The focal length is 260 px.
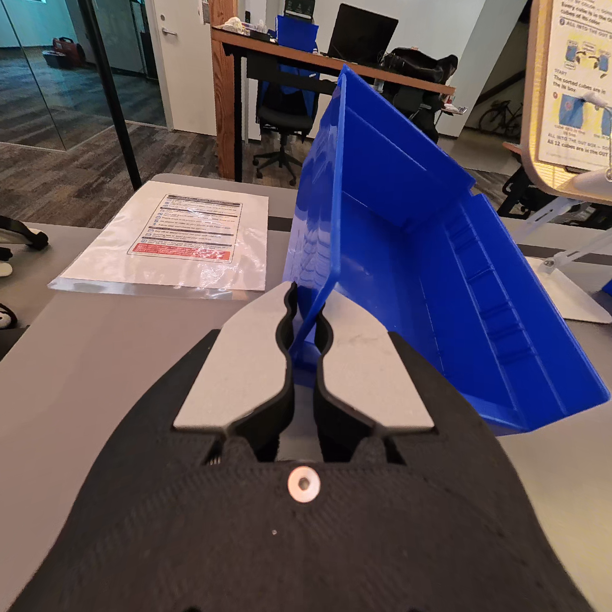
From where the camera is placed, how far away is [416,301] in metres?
0.292

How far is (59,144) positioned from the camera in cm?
242.5

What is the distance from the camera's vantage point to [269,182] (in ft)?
8.712

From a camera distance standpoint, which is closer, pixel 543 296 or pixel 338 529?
pixel 338 529

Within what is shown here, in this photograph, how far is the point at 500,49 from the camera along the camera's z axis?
486.5cm

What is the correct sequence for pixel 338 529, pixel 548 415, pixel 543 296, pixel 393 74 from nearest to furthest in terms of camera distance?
pixel 338 529, pixel 548 415, pixel 543 296, pixel 393 74

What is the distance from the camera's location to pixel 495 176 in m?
4.610

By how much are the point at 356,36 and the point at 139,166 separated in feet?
6.844

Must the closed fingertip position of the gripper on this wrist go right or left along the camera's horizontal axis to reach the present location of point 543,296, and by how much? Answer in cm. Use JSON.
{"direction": "right", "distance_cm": 19.2}

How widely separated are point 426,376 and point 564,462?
26.9cm

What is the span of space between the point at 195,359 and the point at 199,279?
0.252 meters

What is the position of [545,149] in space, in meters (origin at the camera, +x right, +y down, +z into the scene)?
(0.251, -0.163, 0.269)

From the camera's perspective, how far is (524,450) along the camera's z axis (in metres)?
0.227

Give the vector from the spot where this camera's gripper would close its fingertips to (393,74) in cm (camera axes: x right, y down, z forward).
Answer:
(43.3, -113.4, 112.4)

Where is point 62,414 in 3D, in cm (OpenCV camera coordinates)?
(-17.7, 7.9, 18.7)

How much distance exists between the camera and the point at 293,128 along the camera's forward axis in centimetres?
238.8

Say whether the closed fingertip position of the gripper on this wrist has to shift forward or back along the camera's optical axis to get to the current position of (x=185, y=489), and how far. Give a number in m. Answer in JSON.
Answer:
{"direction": "back", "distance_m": 0.094}

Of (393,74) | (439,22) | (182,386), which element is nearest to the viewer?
(182,386)

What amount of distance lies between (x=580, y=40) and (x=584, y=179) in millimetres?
148

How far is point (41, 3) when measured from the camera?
3.531m

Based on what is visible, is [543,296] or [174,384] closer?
[174,384]

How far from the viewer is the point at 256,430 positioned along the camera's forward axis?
0.221 ft

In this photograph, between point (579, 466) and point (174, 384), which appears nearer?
point (174, 384)

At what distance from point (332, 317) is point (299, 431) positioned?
0.145 m

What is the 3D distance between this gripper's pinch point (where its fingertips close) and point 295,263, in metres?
0.029

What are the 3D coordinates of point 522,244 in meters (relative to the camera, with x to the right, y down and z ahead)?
(0.463, -0.130, 0.548)

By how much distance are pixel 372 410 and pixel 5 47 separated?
6.597 meters
